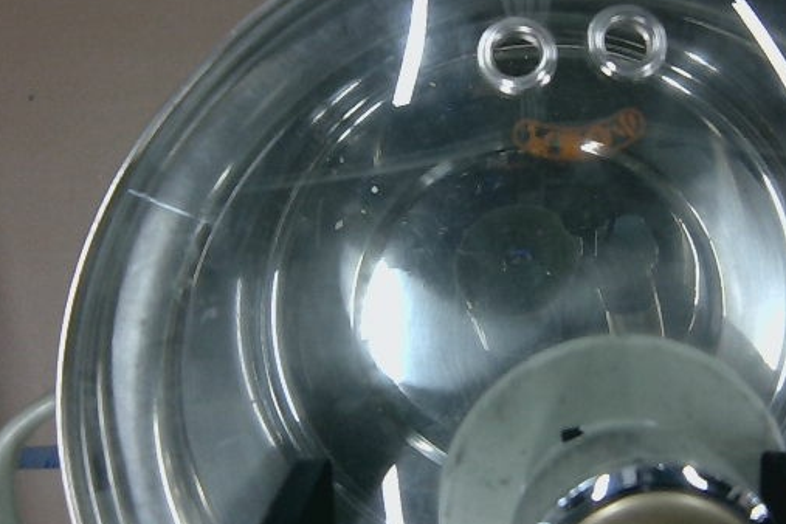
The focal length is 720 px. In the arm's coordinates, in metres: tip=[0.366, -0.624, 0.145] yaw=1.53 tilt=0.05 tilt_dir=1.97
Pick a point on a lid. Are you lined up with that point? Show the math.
Lid: at (394, 211)
Where the gripper would land: (507, 339)
Error right in the picture ≈ -0.039 m
Error up in the picture ≈ 0.049 m
Picture right, in the arm's axes = (cos(yaw), sin(yaw)) = (cos(1.53), sin(1.53)) = (0.041, 0.999)
Picture up, in the arm's axes = (-sin(yaw), cos(yaw)) = (-0.999, 0.041)
Move = error right · picture right + error up · picture up = -0.039 · (0.041, 0.999) + 0.049 · (-0.999, 0.041) = (-0.051, -0.037) m
Target = tip + move = (0.366, -0.624) + (-0.051, -0.037) = (0.315, -0.661) m
Distance to move = √((-0.051)² + (-0.037)²) = 0.063 m
Lined up (within 0.02 m)? 0.063 ≥ 0.02, so no
